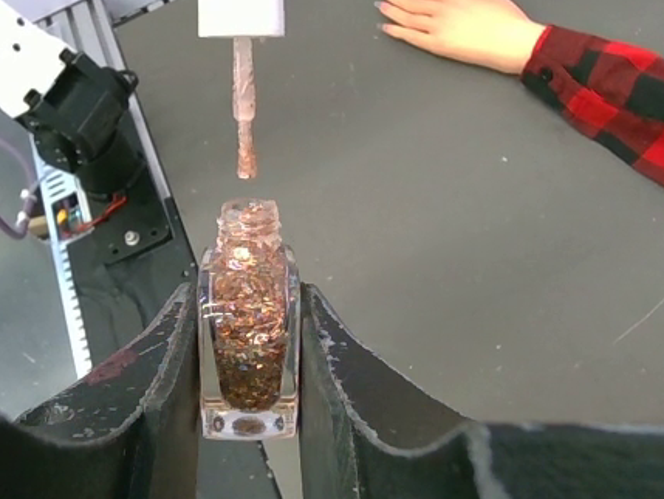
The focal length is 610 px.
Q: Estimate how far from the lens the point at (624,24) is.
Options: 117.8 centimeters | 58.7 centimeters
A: 58.7 centimeters
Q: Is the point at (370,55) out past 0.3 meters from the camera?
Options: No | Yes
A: Yes
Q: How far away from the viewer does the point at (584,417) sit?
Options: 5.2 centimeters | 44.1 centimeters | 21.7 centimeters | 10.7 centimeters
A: 44.1 centimeters
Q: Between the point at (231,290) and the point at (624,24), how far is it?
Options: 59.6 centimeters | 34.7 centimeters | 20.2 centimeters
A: 59.6 centimeters
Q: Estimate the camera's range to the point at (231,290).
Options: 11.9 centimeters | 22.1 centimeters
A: 11.9 centimeters
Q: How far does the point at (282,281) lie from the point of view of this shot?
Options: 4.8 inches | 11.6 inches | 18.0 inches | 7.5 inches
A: 4.8 inches
